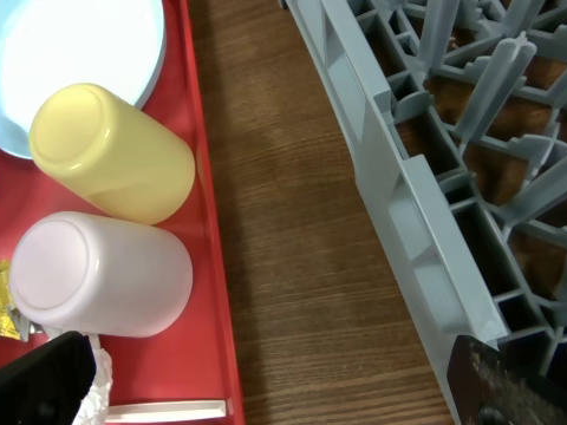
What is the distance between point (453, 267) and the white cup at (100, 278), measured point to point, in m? The straight-line distance between point (453, 267) and the white cup at (100, 278) is 0.150 meters.
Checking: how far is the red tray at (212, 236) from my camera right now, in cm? Looking through the camera, the red tray at (212, 236) is about 23.9 centimeters away.
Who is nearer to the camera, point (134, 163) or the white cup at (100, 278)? Looking at point (134, 163) and the white cup at (100, 278), the camera sits closer to the white cup at (100, 278).
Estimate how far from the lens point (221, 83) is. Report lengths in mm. The estimated depth of point (221, 83) from the camera is 289 millimeters.
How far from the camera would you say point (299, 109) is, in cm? From the viewpoint of this photo, point (299, 109) is 27.0 centimeters away.
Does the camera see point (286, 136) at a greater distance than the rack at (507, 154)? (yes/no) yes
